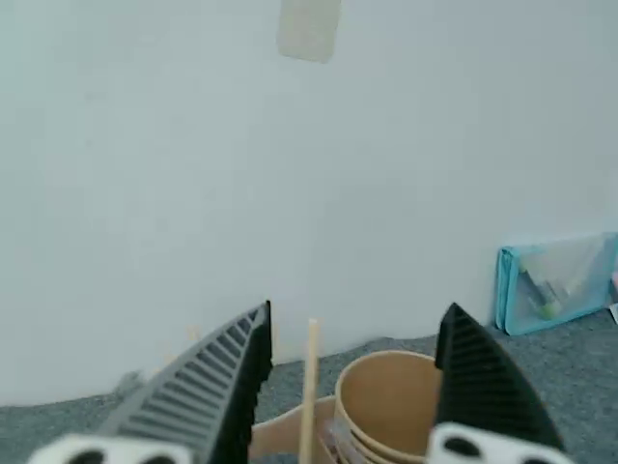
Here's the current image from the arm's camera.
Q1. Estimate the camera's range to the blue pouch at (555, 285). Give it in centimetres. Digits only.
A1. 56.5

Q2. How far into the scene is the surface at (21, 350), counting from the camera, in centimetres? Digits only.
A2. 39.6

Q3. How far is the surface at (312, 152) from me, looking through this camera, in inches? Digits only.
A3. 16.3

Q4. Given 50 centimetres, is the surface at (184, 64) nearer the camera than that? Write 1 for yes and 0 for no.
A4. 1

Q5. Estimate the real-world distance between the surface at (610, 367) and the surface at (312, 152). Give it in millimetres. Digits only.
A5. 422

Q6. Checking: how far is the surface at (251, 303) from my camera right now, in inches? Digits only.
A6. 18.1

